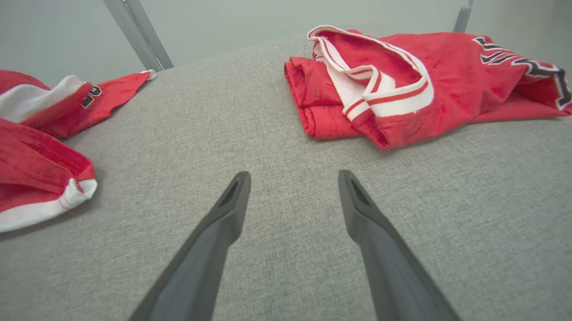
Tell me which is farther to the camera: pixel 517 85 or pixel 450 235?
pixel 517 85

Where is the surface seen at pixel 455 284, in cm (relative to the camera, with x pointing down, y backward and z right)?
(6.3, -10.7, 8.6)

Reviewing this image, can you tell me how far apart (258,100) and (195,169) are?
0.303ft

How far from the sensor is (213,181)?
0.523ft

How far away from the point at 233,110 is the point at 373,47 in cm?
15.0

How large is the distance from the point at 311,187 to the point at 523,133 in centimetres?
16.9

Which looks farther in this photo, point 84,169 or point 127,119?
point 127,119

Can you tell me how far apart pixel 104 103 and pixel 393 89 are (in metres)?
0.301

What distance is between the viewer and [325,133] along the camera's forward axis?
6.46 inches

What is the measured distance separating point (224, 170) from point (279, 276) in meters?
0.084

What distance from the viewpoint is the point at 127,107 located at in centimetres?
24.9

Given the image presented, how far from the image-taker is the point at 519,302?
10.0cm

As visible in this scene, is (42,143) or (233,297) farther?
(42,143)

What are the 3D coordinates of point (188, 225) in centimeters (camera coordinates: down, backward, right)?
(4.2, -14.0, -6.1)

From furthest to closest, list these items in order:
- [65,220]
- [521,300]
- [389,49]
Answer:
[389,49] → [65,220] → [521,300]

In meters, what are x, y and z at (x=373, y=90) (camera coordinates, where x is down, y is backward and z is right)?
(-0.047, -0.148, 0.060)

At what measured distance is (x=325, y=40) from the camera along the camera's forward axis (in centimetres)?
22.3

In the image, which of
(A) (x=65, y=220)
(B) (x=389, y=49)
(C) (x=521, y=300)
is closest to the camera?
(C) (x=521, y=300)

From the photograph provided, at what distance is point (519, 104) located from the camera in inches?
6.61

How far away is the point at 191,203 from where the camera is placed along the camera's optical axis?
0.150 metres

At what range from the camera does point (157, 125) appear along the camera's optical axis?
212 millimetres

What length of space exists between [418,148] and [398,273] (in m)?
0.123

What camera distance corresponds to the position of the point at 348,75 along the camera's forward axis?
0.195 metres
